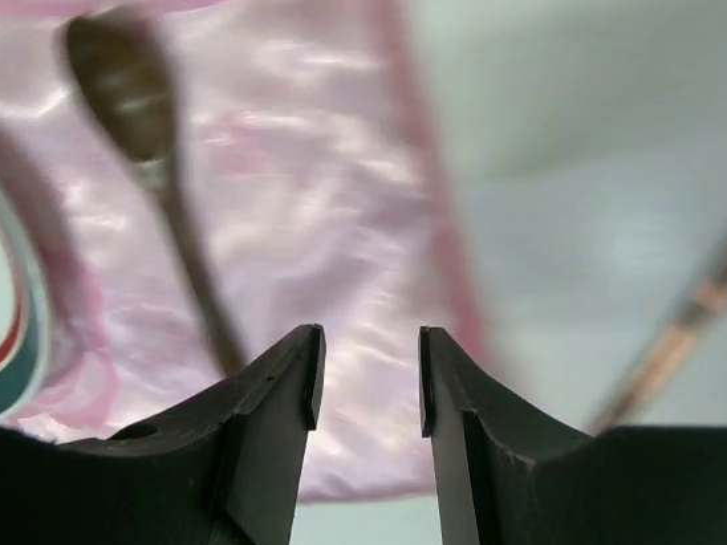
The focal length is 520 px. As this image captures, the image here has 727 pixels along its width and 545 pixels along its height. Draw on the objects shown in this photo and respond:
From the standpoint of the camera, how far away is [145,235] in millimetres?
214

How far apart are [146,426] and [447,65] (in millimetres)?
137

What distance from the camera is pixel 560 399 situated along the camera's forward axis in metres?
0.215

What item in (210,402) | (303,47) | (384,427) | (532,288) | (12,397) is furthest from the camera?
(12,397)

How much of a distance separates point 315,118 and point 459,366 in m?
0.106

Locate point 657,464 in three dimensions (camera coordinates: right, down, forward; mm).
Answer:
(18, 12, 31)

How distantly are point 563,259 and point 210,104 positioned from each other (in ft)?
0.450

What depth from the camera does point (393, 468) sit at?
0.782 feet

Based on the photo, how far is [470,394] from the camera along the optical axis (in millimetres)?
93

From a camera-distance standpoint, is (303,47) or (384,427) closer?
(303,47)

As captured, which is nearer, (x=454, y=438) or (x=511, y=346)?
(x=454, y=438)

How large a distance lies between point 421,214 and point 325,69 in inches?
2.27

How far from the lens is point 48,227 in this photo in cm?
22.1

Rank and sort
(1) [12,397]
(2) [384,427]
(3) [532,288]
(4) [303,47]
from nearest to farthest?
(4) [303,47]
(3) [532,288]
(2) [384,427]
(1) [12,397]

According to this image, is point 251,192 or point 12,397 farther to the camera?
point 12,397

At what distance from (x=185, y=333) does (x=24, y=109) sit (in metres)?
0.106

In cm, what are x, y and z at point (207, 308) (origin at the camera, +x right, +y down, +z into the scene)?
(-6.6, 1.5, 22.6)

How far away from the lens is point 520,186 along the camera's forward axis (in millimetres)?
178

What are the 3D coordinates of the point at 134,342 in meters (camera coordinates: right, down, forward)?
(-0.105, 0.032, 0.245)

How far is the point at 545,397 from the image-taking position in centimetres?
21.6

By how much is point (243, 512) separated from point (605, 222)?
0.496 feet

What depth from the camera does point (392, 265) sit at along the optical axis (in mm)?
196

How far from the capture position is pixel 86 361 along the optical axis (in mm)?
256
